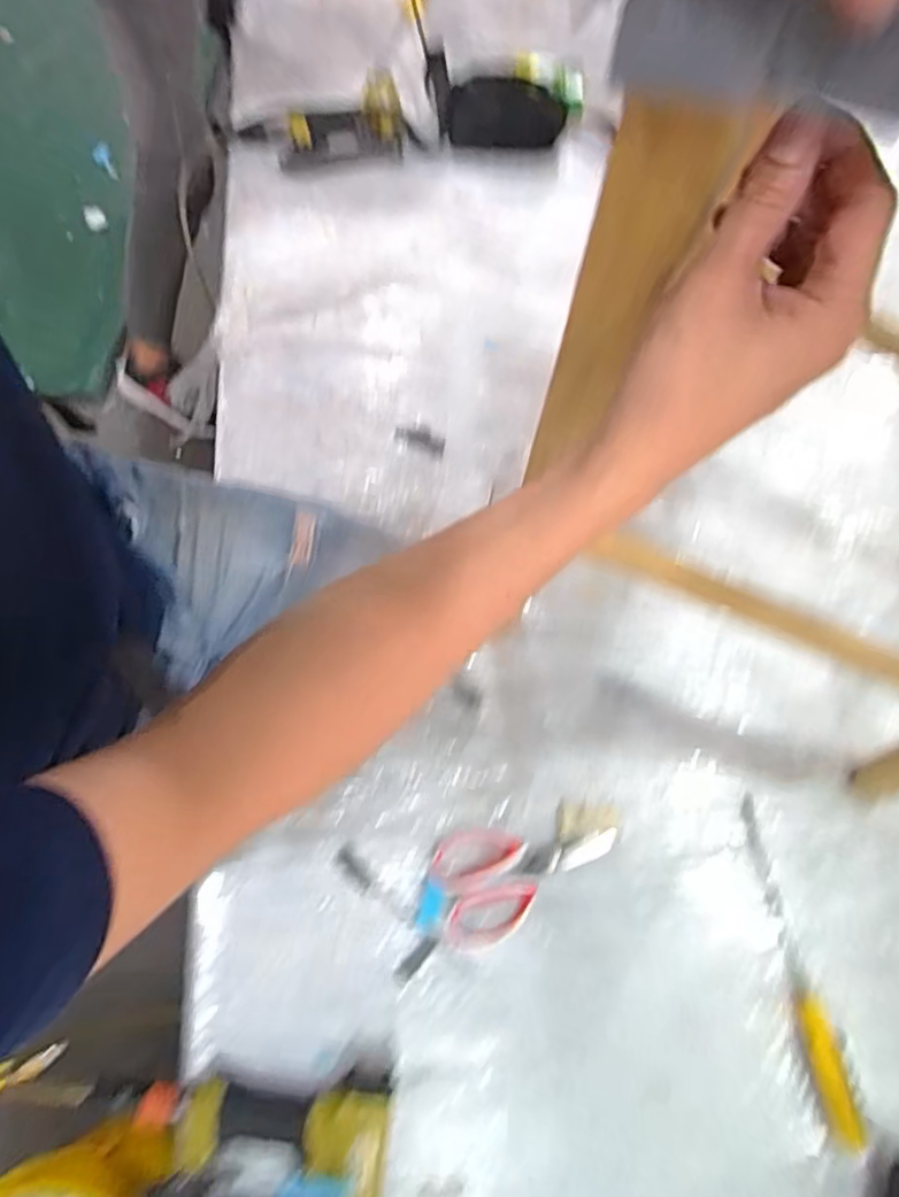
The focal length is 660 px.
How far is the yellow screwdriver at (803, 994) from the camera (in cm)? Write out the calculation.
Opposite edges: (744, 797), (853, 1153)
Actual size across the line of sight ≈ 35.9 cm
Size in the image = √((853 - 744)² + (1153 - 797)²) = 372 px
Distance from the camera = focal length × actual size / size in the image = 660 × 35.9 / 372 = 63.7 cm
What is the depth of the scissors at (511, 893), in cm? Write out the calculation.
Opposite edges: (432, 856), (608, 853)
Actual size across the line of sight ≈ 17.4 cm
Size in the image = √((608 - 432)² + (856 - 853)²) = 176 px
Distance from the camera = focal length × actual size / size in the image = 660 × 17.4 / 176 = 65.2 cm
